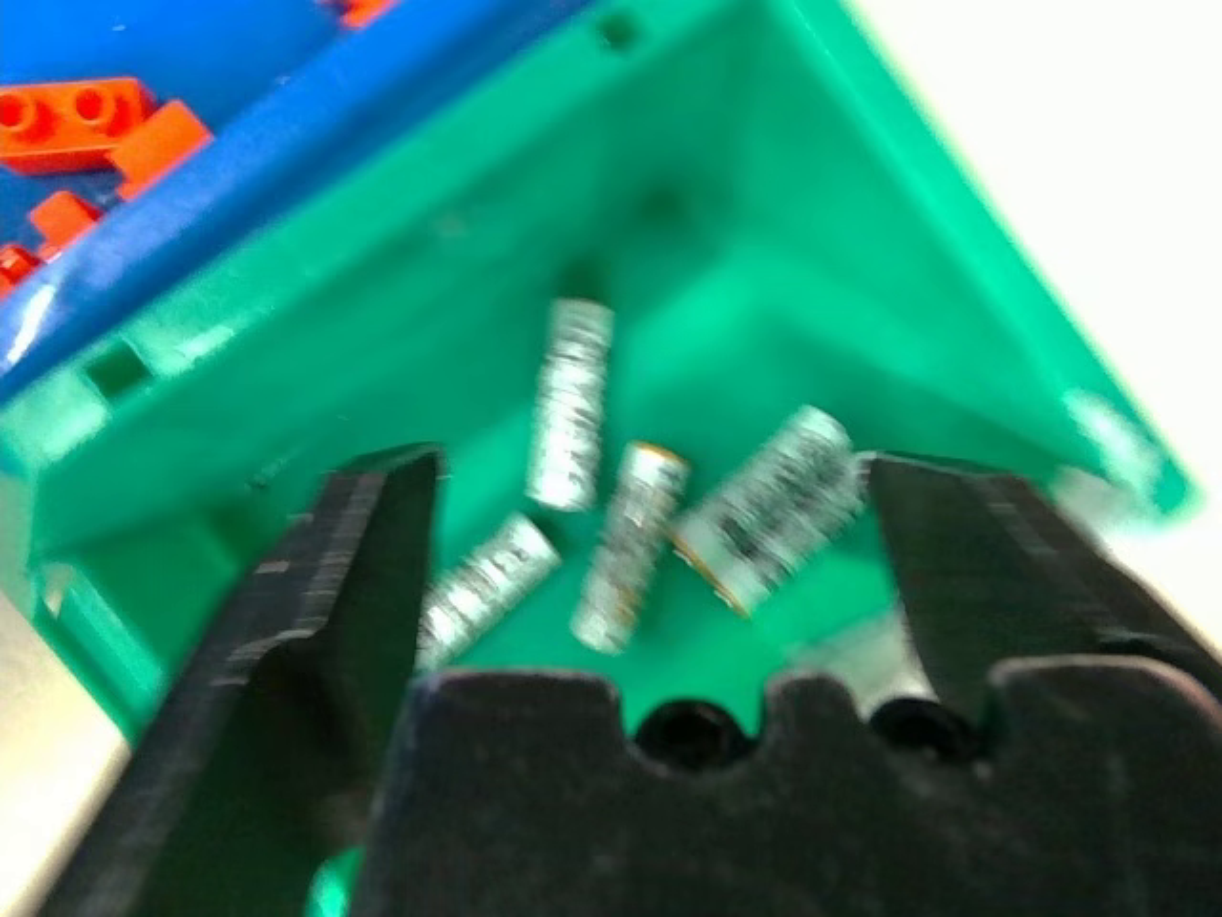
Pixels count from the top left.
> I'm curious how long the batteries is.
5 centimeters
